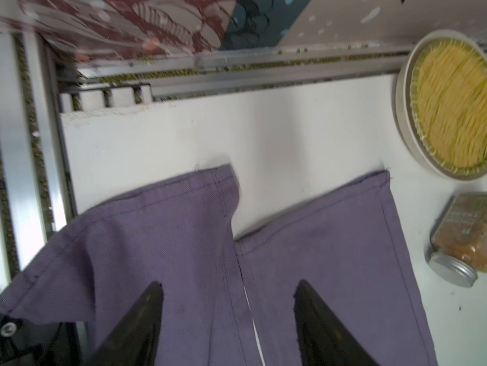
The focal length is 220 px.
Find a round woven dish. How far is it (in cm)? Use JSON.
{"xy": [448, 95], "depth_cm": 31.8}
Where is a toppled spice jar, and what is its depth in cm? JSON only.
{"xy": [470, 238], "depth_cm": 26.7}
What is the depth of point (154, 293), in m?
0.086
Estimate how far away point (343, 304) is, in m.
0.263
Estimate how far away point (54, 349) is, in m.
0.182
